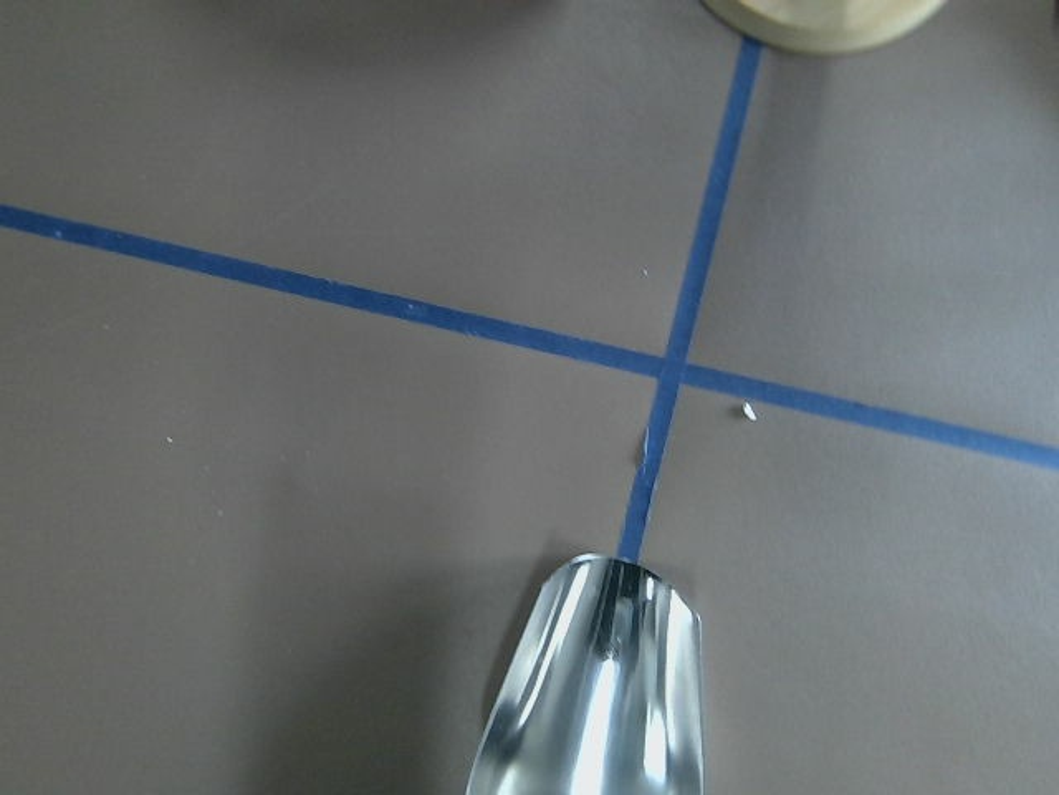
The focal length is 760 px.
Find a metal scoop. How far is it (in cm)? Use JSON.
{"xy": [598, 713], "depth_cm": 32.8}
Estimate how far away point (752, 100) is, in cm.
35.6
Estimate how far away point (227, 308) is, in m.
0.351
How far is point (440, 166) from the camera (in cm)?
35.3
